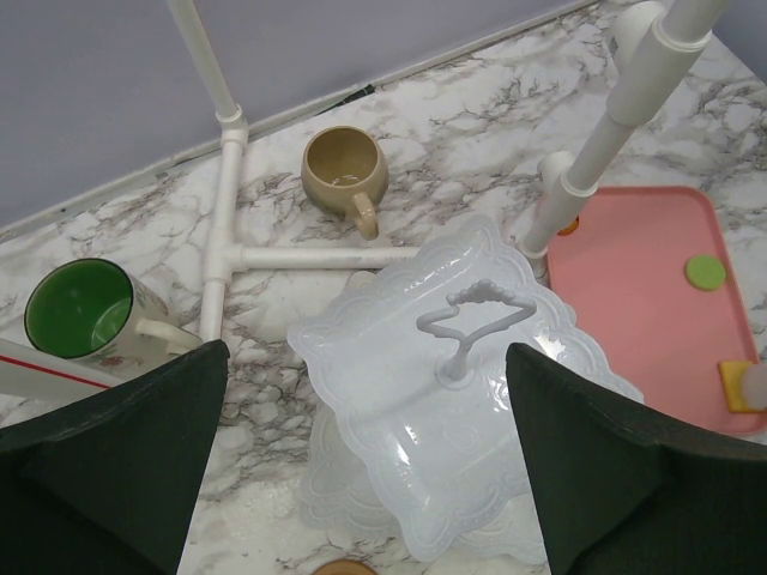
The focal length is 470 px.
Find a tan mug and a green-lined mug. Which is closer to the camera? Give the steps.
Tan mug: pixel (344, 173), depth ~ 58.1 cm
Green-lined mug: pixel (91, 316), depth ~ 50.2 cm
Depths: 50.2 < 58.1
Closer to the camera: green-lined mug
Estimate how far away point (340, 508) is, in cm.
47.1
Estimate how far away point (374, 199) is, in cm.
53.9
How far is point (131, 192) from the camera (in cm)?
61.3
